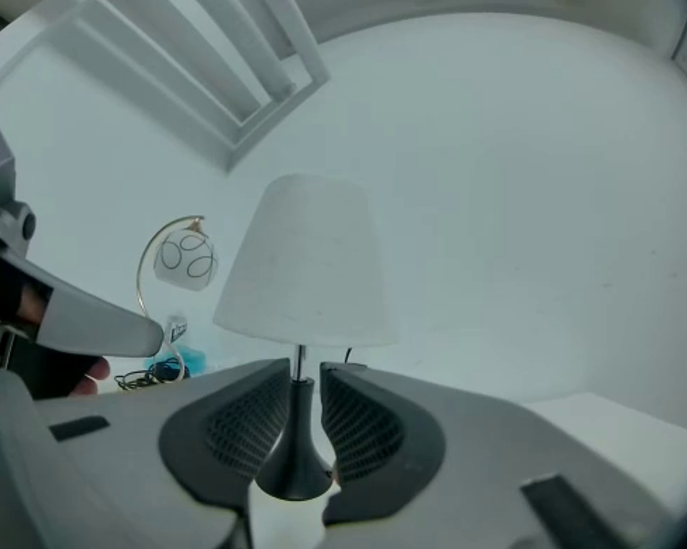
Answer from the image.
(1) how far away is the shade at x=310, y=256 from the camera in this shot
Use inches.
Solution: That's 6.4 in.
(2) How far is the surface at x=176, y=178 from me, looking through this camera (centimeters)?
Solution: The surface at x=176, y=178 sits about 58.6 cm away.
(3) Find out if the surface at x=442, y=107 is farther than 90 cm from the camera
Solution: no
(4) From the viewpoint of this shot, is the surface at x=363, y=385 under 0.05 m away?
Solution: no
